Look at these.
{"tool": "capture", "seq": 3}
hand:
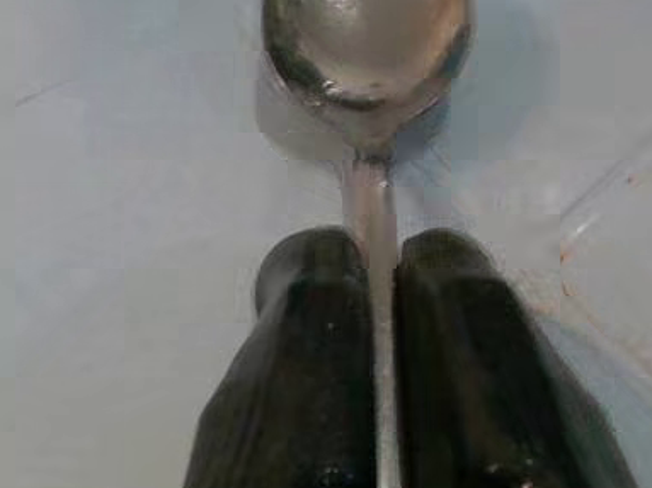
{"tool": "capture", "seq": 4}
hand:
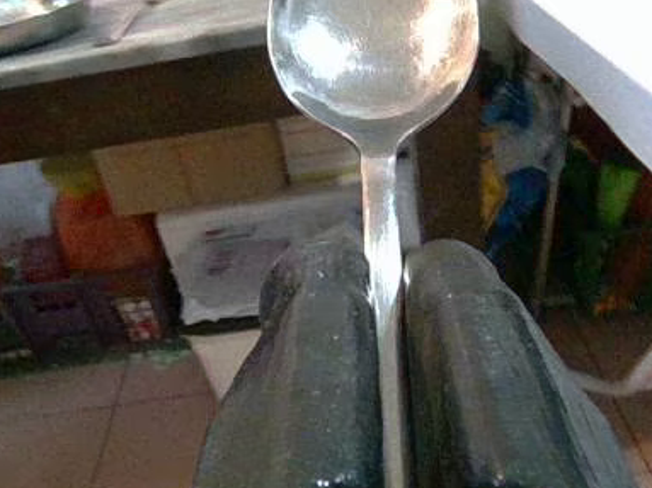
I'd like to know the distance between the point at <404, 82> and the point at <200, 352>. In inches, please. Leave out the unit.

37.9

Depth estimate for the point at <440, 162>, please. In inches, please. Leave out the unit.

26.1

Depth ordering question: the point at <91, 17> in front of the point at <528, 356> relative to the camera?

No

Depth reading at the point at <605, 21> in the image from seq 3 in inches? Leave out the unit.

6.0

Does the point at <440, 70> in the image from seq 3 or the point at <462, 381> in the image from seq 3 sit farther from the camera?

point at <440, 70> in the image from seq 3

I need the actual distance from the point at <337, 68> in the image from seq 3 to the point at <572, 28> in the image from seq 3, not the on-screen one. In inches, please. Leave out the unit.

2.4

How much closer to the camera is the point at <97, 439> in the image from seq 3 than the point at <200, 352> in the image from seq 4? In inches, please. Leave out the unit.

37.0

